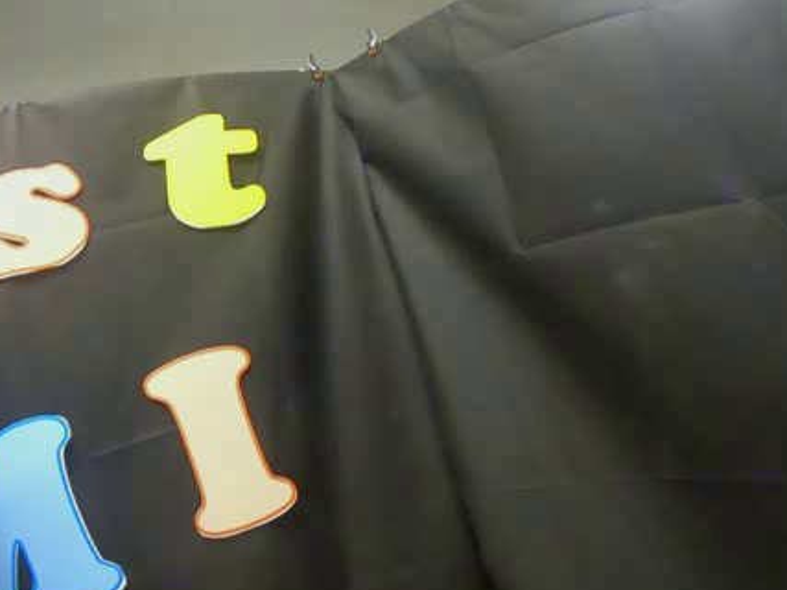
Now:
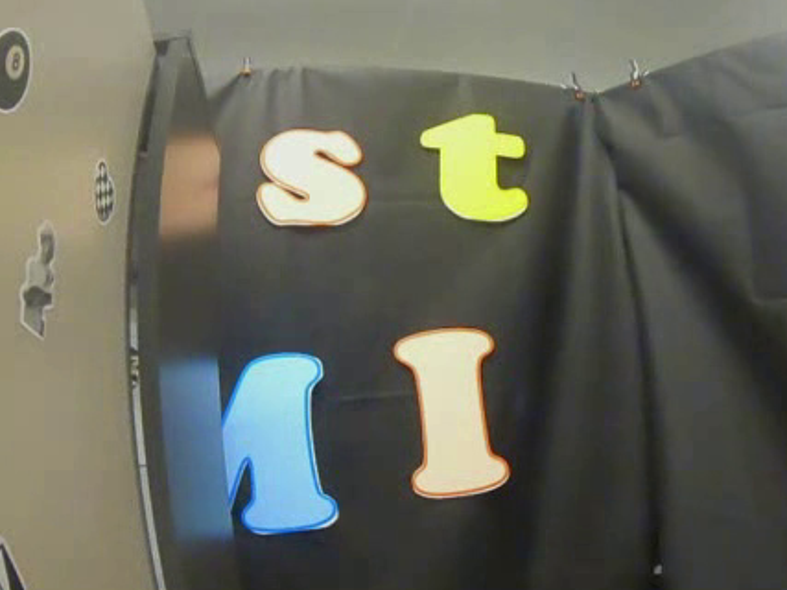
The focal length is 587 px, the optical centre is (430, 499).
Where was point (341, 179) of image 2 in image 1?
[61, 215]
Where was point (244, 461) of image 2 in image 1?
[14, 545]
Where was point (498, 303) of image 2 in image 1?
[248, 311]
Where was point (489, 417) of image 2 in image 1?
[261, 436]
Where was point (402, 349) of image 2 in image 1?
[152, 384]
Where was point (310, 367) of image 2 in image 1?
[56, 428]
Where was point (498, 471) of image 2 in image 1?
[284, 492]
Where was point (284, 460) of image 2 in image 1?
[54, 534]
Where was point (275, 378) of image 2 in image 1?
[22, 448]
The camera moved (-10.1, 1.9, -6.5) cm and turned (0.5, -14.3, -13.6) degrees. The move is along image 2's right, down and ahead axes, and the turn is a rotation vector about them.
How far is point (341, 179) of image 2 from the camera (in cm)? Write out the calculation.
In image 1: (61, 215)
Lens distortion: too large to triangulate
Estimated depth ≈ 84.4 cm
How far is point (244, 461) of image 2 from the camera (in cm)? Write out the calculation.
In image 1: (14, 545)
Lens distortion: too large to triangulate
Estimated depth ≈ 82.3 cm
